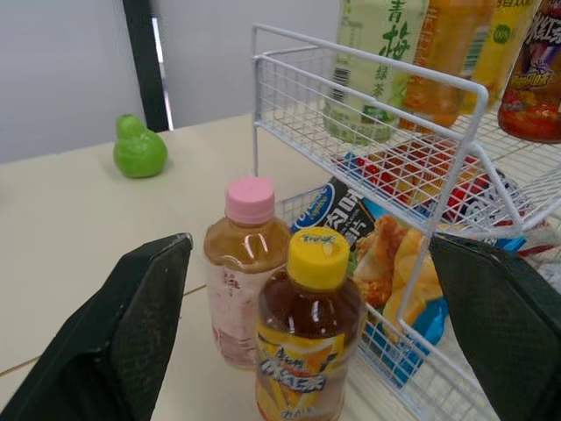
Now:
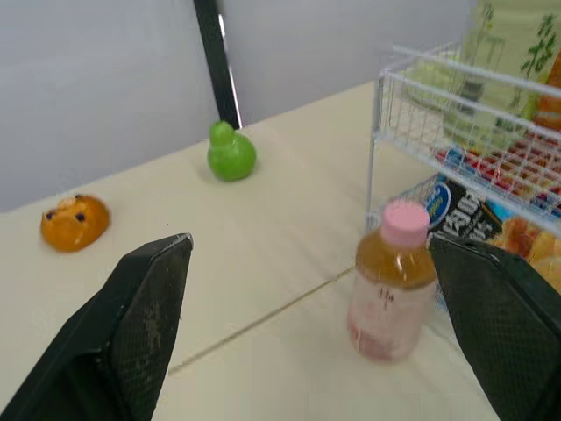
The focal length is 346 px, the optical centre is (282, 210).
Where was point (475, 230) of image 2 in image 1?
[351, 228]
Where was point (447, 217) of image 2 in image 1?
[328, 215]
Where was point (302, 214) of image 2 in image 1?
[202, 214]
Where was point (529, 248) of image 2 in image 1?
[398, 246]
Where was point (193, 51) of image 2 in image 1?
[121, 49]
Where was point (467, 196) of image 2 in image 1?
[348, 195]
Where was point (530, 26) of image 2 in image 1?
[380, 9]
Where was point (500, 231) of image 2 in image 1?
[372, 229]
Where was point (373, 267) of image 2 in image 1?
[218, 250]
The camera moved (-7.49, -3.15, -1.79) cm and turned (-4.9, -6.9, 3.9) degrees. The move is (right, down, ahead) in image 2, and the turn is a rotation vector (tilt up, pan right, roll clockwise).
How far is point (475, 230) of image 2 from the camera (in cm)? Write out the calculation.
Same point in image 1: (351, 228)
Lens distortion: small
With the camera's turn undone = (351, 228) rotated by (4.9, 6.9, -3.9) degrees = (396, 192)
Disparity in x = 396 − 475 = -79 px
Pixels from centre = 396 − 282 = 114 px
Depth = (focal length × move right − pixels from centre × move ahead) / disparity = (346 × (-7.49) − 114 × (-1.79)) / (-79) = (-2591.54 − (-204.06)) / (-79) = -2387.48 / (-79) = 30.2 cm
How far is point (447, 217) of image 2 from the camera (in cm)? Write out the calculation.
Same point in image 1: (328, 215)
Lens distortion: small
With the camera's turn undone = (328, 215) rotated by (4.9, 6.9, -3.9) degrees = (371, 180)
Disparity in x = 371 − 447 = -76 px
Pixels from centre = 371 − 282 = 89 px
Depth = (focal length × move right − pixels from centre × move ahead) / disparity = (346 × (-7.49) − 89 × (-1.79)) / (-76) = (-2591.54 − (-159.31)) / (-76) = -2432.23 / (-76) = 32.0 cm
